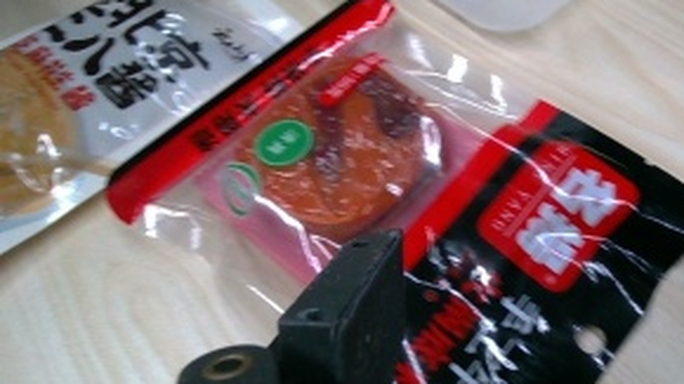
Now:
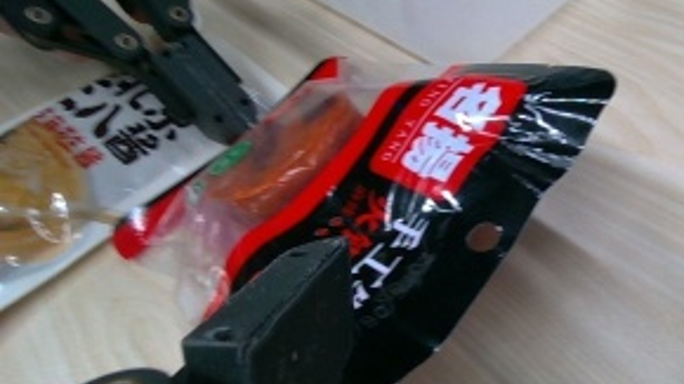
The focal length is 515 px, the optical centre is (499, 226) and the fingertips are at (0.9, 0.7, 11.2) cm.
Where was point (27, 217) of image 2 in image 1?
[10, 164]
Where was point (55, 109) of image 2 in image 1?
[40, 38]
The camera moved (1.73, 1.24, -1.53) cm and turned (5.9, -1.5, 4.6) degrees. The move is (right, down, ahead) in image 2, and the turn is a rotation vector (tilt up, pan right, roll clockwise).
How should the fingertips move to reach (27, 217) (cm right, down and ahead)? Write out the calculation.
Same point in image 1: (10, 164)
Lens distortion: small
Corrected for the turn = (10, 164) rotated by (-5.9, 1.5, -4.6) degrees = (35, 256)
Disparity in y = 256 - 217 = 39 px
Pixels from centre = 256 - 226 = 30 px
Depth = (focal length * move down - pixels from centre * move ahead) / disparity = (515 * 1.24 - 30 * (-1.53)) / 39 = (638.6 - (-45.9)) / 39 = 684.5 / 39 = 17.6 cm
Right of the camera: about -16.3 cm
Down from the camera: about -0.3 cm
From the fingertips = (right, down, depth) - fingertips = (-16.3, -0.3, 17.6) - (0.9, 0.7, 11.2) = (-17.2, -1.0, 6.4) cm
If I closed now, would that point be between the fingertips? no
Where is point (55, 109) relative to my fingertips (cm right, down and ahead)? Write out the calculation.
Same point in image 1: (40, 38)
Lens distortion: small
Corrected for the turn = (40, 38) rotated by (-5.9, 1.5, -4.6) degrees = (65, 134)
Disparity in y = 134 - 109 = 25 px
Pixels from centre = 134 - 226 = -92 px
Depth = (focal length * move down - pixels from centre * move ahead) / disparity = (515 * 1.24 - (-92) * (-1.53)) / 25 = (638.6 - 140.76) / 25 = 497.84 / 25 = 19.9 cm
Right of the camera: about -17.4 cm
Down from the camera: about -4.6 cm
From the fingertips = (right, down, depth) - fingertips = (-17.4, -4.6, 19.9) - (0.9, 0.7, 11.2) = (-18.3, -5.3, 8.7) cm
If I closed now, would that point be between the fingertips? no
